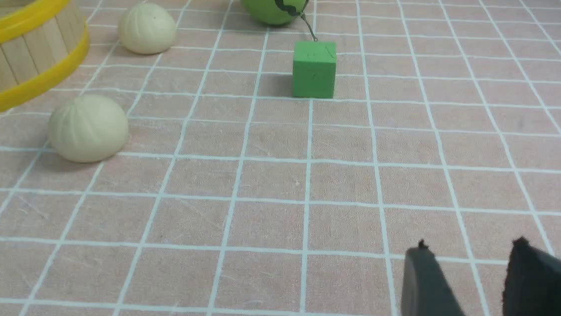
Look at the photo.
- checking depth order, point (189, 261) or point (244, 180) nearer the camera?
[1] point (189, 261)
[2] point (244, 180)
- 1
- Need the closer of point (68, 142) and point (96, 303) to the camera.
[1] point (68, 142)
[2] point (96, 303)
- 2
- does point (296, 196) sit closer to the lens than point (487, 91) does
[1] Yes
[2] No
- 1
